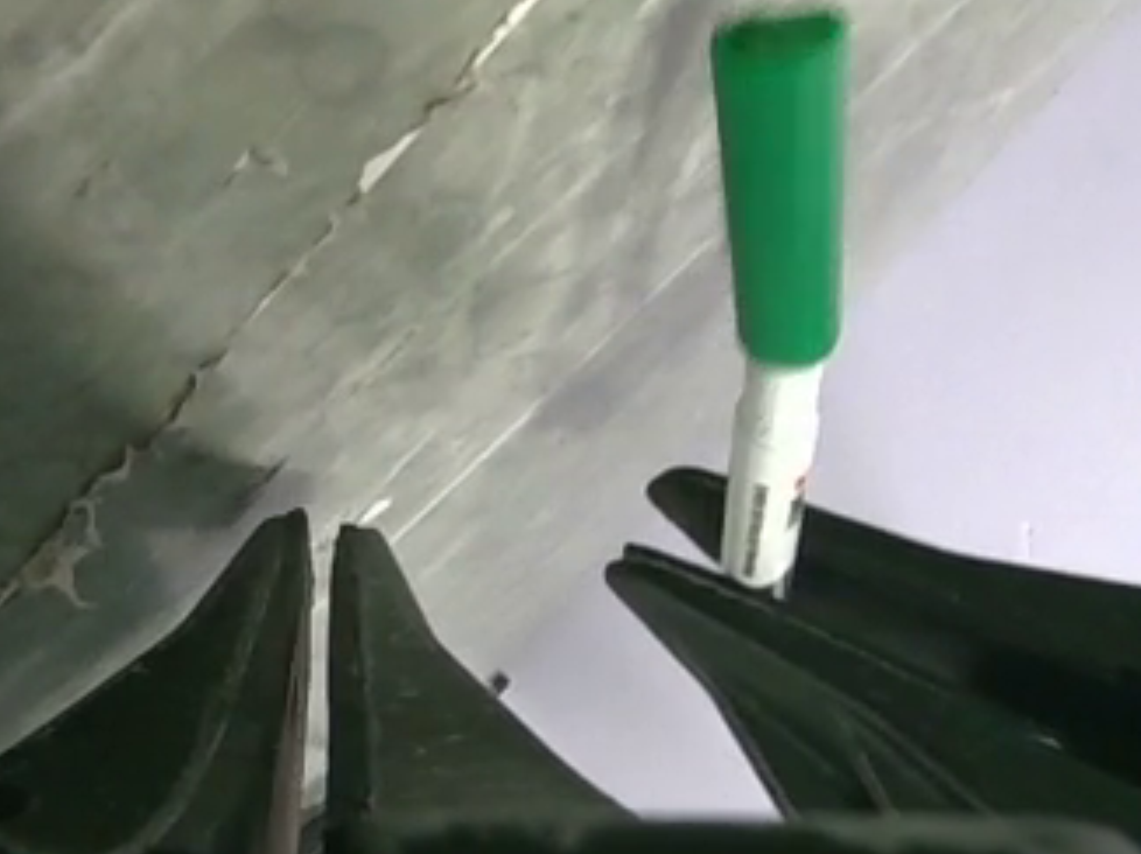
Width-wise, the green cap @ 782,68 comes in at 1 cm.
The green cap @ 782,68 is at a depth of 12 cm.
